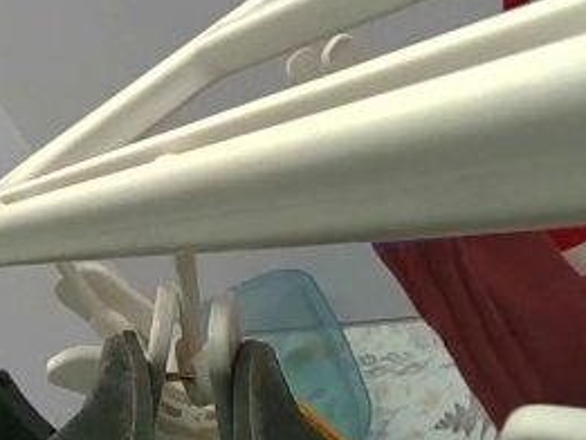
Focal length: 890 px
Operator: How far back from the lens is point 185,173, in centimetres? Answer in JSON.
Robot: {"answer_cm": 12.5}
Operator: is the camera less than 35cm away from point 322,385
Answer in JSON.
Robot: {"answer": false}
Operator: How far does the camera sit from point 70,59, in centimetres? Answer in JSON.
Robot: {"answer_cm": 92.2}
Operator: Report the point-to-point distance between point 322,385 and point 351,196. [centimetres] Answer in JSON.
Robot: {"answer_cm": 77.8}
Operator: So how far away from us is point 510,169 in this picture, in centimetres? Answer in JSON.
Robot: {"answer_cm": 8.2}
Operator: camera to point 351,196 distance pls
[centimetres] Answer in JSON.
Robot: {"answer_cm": 10.0}
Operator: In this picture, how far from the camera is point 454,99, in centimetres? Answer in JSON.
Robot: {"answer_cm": 8.5}
